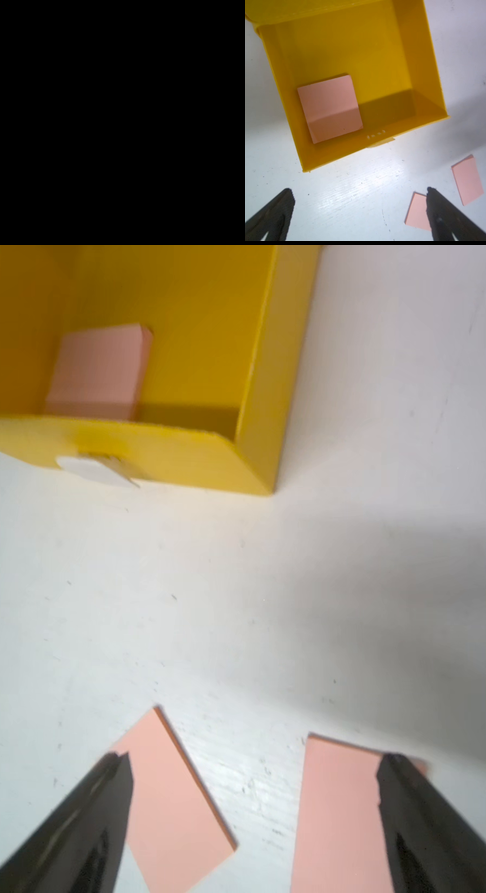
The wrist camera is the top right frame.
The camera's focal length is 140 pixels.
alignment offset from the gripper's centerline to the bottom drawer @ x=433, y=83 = Right by 9.6 cm, up by 4.6 cm
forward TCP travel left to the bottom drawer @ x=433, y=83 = 12.2 cm
